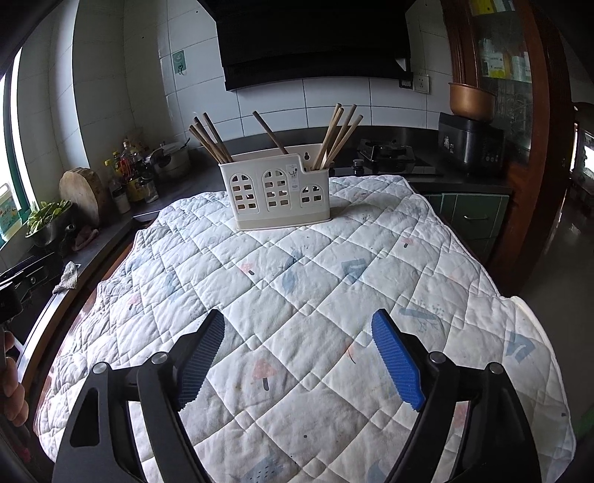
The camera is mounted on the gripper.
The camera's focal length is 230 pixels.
For this image, determine the depth of the spot at pixel (133, 208). Roughly is fine.
31 in
In the actual world, the spot at pixel (437, 91) is how far from the spot at pixel (252, 296)? Roughly is fine.
52 in
Ranking the spot at pixel (137, 246) and the spot at pixel (166, 316) by distance from the camera, which comes out farther?
The spot at pixel (137, 246)
